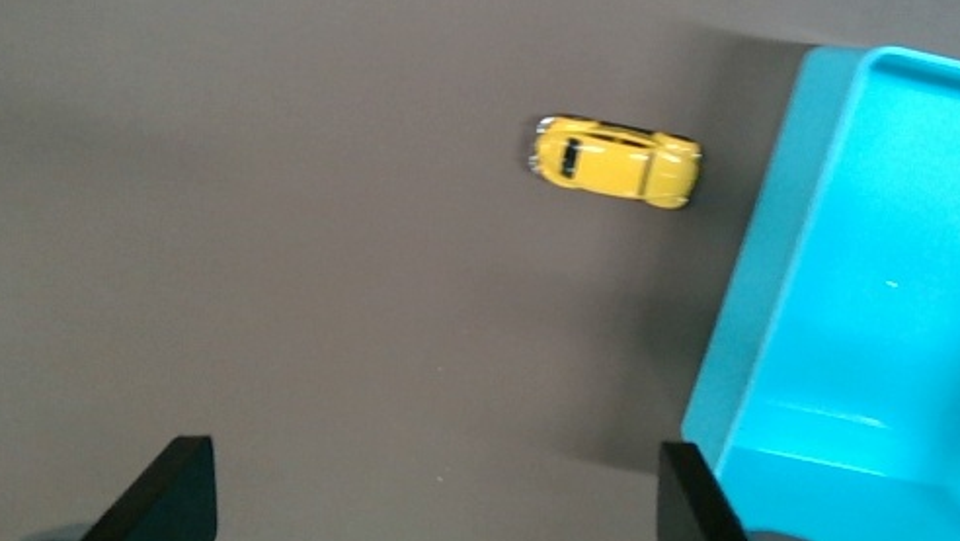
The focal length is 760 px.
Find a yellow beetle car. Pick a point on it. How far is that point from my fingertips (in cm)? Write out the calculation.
Where the fingertips would meet: pixel (445, 457), depth ≈ 16.4 cm
Yellow beetle car: pixel (588, 155), depth ≈ 48.5 cm
Forward = object depth - fingertip depth = 48.5 - 16.4 = 32.1 cm
Right of the fingertips ≈ 7.1 cm
Down from the fingertips ≈ -7.7 cm
Distance = √(forward² + right² + down²) = √(32.1² + 7.1² + (-7.7)²) = 33.8 cm
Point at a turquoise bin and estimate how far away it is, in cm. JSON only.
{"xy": [904, 399], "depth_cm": 55.3}
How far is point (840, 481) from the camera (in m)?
0.553
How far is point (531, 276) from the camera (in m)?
0.537
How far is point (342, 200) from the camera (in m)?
0.524
